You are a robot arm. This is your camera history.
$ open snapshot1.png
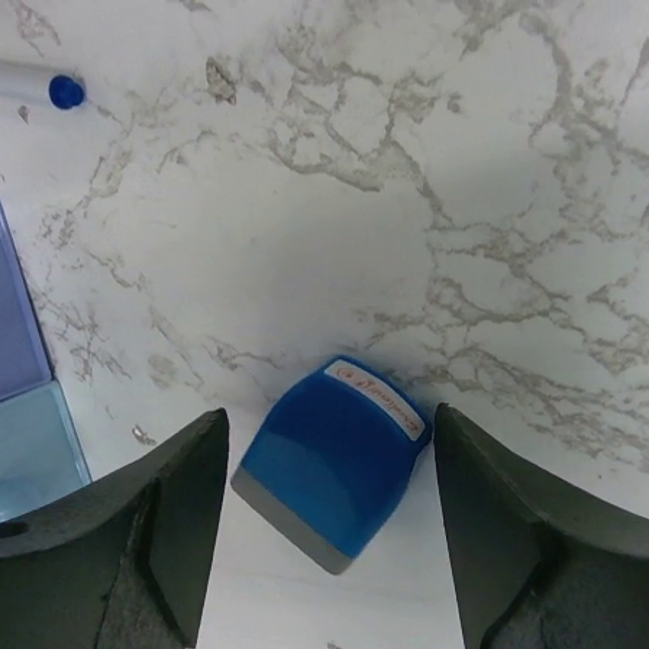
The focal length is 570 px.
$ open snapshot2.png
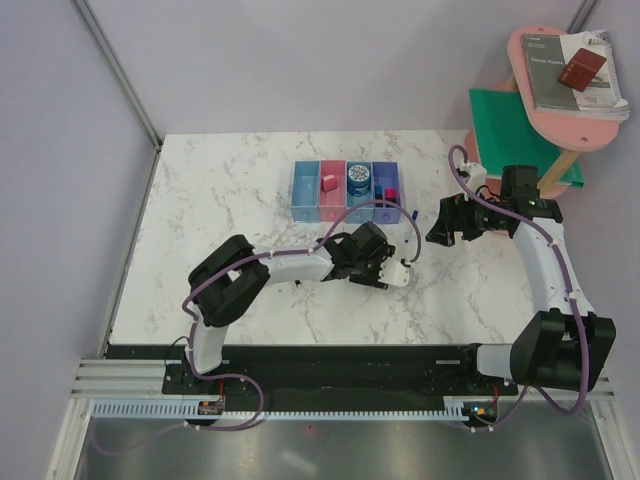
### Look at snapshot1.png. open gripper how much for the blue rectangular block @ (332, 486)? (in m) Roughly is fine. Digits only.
0.04

